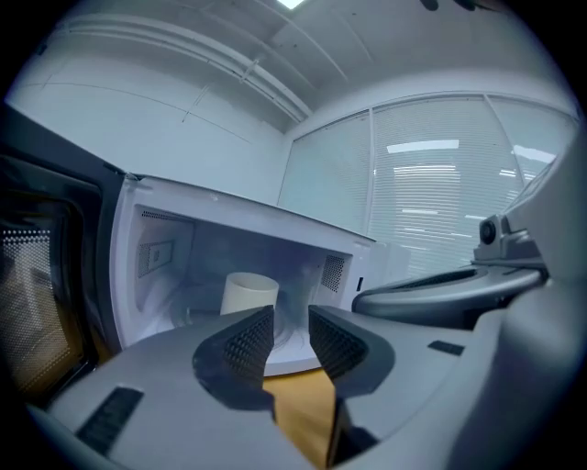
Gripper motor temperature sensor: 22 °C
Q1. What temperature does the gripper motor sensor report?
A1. 22 °C

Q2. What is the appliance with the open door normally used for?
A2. It is normally used for heating food and drinks.

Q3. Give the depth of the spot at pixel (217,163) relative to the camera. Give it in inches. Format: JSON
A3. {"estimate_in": 57.1}

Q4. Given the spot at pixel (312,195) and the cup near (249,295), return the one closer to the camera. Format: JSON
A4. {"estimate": "cup near (249,295)"}

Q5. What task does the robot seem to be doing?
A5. Placing or retrieving a cup in a microwave

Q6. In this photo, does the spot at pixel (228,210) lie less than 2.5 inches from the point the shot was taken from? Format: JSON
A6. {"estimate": false}

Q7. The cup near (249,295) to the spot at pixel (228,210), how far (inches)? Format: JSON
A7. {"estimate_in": 4.4}

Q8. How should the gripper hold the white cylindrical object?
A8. Gently, by its sides, keeping it upright

